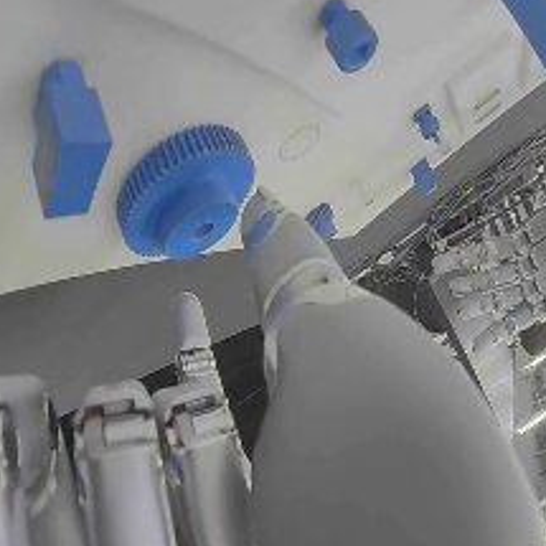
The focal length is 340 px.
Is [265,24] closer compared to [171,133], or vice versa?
[265,24]

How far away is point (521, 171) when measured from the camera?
593 mm

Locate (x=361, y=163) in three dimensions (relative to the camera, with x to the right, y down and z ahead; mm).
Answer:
(64, -65, 244)

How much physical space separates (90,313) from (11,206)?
0.383ft

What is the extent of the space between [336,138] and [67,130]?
6.02 inches

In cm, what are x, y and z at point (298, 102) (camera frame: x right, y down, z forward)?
(1.1, -6.1, 14.7)

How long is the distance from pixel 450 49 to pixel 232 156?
131 millimetres

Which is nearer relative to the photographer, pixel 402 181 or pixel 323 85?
pixel 323 85

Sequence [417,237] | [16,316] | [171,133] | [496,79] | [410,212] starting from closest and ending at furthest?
[171,133], [16,316], [496,79], [410,212], [417,237]

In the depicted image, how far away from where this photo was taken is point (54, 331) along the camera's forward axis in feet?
0.625

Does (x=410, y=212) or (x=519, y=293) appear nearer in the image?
(x=519, y=293)

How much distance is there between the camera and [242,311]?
1.467ft

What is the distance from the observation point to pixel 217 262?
0.262 metres

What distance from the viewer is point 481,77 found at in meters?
0.196

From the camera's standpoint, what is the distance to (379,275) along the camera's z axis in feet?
3.140

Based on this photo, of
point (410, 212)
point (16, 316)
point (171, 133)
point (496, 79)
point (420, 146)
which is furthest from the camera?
point (410, 212)

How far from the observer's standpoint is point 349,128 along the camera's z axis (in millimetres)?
189

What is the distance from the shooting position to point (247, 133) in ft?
0.484

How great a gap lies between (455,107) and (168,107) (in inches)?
8.30

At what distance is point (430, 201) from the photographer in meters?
0.563

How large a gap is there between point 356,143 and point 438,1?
10.5 cm

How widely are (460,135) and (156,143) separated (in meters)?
0.301

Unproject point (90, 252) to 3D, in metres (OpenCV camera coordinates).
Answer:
(-0.085, -0.010, 0.149)
